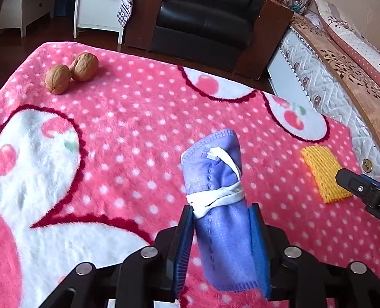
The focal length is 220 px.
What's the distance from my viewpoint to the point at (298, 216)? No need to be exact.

Roughly 20 cm

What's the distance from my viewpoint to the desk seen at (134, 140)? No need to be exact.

Roughly 21 cm

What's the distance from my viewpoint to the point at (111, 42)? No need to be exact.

Roughly 127 cm

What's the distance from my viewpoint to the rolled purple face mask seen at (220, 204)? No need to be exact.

Roughly 11 cm

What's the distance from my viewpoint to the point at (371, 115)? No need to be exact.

Roughly 48 cm

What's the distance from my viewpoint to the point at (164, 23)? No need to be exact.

Roughly 109 cm

